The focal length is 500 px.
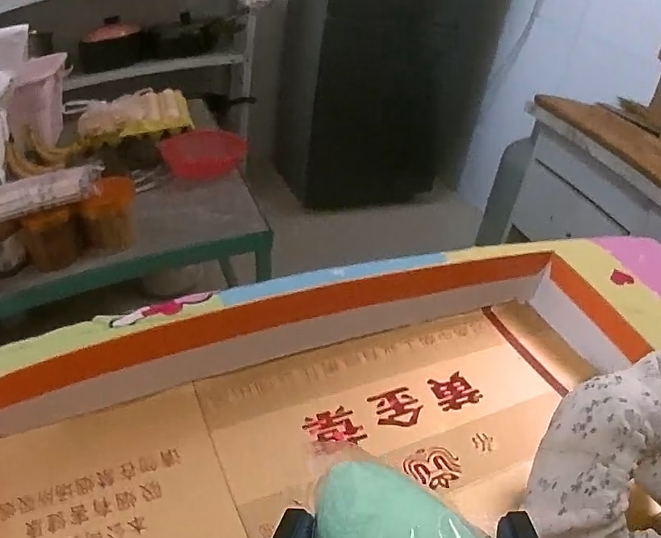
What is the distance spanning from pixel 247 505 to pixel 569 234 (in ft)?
3.260

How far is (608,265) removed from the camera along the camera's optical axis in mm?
314

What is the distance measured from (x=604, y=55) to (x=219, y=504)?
171.5cm

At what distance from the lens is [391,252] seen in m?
1.778

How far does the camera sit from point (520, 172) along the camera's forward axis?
1293 mm

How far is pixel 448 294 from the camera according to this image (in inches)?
9.22

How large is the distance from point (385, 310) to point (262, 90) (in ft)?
6.491

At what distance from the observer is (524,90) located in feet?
5.677

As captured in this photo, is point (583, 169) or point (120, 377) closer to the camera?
point (120, 377)

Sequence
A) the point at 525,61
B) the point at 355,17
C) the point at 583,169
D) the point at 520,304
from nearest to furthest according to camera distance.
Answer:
the point at 520,304
the point at 583,169
the point at 355,17
the point at 525,61

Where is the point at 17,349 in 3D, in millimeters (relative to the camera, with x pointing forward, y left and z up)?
(219, 163, -30)

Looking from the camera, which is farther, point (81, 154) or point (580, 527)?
point (81, 154)

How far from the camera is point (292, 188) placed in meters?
2.041

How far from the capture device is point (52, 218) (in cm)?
71.3

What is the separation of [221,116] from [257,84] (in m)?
0.266

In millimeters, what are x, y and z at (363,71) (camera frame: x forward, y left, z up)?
(1685, -90, 709)

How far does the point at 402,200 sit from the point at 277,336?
6.391 feet

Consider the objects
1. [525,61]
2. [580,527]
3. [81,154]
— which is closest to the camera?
[580,527]

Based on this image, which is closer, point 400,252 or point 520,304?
point 520,304

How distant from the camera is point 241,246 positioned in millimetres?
843

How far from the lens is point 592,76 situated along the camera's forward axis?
1.429 m

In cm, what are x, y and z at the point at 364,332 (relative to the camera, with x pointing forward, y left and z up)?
(22.2, -1.5, -2.9)

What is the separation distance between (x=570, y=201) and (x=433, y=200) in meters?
1.189
